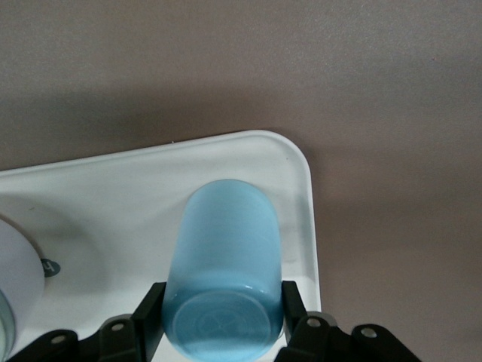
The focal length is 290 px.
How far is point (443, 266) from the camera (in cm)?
22.7
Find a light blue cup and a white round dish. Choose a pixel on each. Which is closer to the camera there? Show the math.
Light blue cup: pixel (224, 271), depth ≈ 12.5 cm
White round dish: pixel (15, 286), depth ≈ 17.5 cm
Comparison: 12.5 < 17.5
Closer to the camera: light blue cup
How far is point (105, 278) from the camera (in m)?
0.222
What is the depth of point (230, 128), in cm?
18.6
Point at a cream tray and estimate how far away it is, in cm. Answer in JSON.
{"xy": [113, 196], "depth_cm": 19.9}
